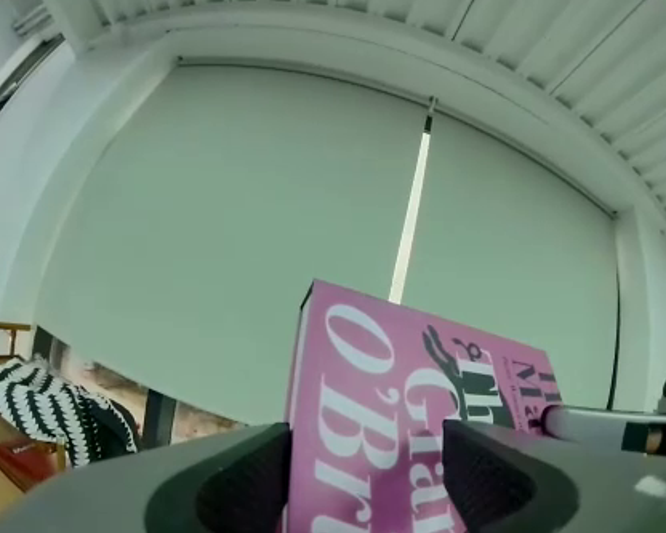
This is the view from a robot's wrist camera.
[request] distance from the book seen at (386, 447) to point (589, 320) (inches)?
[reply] Approx. 69.3 inches
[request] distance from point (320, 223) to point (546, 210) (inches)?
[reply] Approx. 53.7 inches
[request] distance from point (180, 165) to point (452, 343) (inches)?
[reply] Approx. 54.3 inches
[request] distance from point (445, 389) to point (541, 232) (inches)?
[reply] Approx. 60.3 inches
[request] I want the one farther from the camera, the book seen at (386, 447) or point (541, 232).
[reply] Point (541, 232)
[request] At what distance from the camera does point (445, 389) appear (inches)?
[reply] Approx. 3.8 inches
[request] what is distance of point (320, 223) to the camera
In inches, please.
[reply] Approx. 39.8 inches
